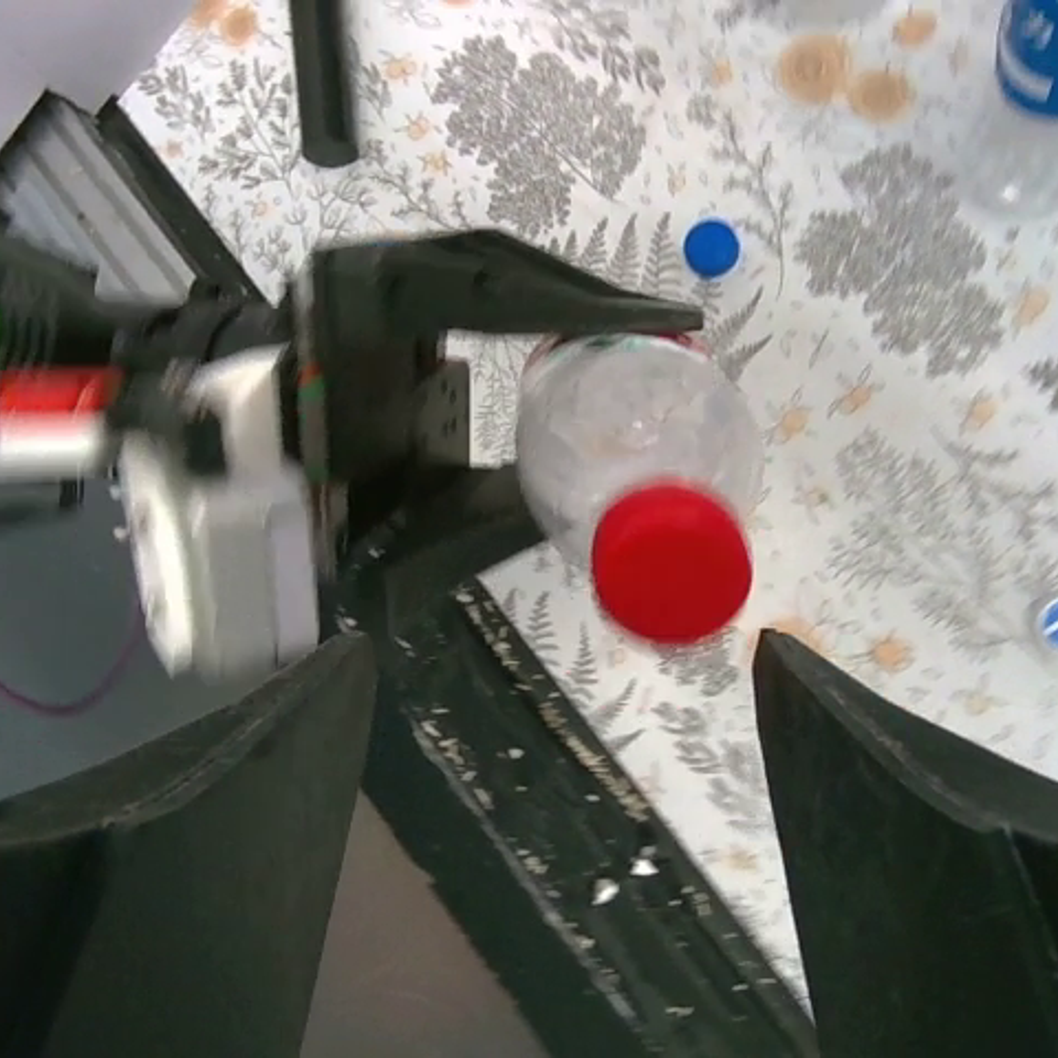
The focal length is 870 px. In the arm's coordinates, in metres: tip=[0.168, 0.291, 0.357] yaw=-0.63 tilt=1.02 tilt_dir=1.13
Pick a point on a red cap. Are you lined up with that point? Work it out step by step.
Red cap: pixel (671, 560)
Where the gripper would land if lowered straight down: (762, 645)
Gap right in the image ≈ 0.015 m (measured parallel to the ground, though from here the point appears left of the landing spot)
Gap up in the image ≈ 0.017 m
Image right, in the arm's axes = (cos(yaw), sin(yaw)) = (cos(-0.63), sin(-0.63)) = (0.808, -0.589)
Image up, in the arm's axes = (-sin(yaw), cos(yaw)) = (0.589, 0.808)
Move = gap right × image right + gap up × image up = 0.015 × (0.808, -0.589) + 0.017 × (0.589, 0.808) = (0.022, 0.005) m
New position = tip + move = (0.168, 0.291) + (0.022, 0.005) = (0.190, 0.296) m
Distance to move = √(0.022² + 0.005²) = 0.023 m
Lined up (within 0.02 m)? 0.023 ≥ 0.02, so no
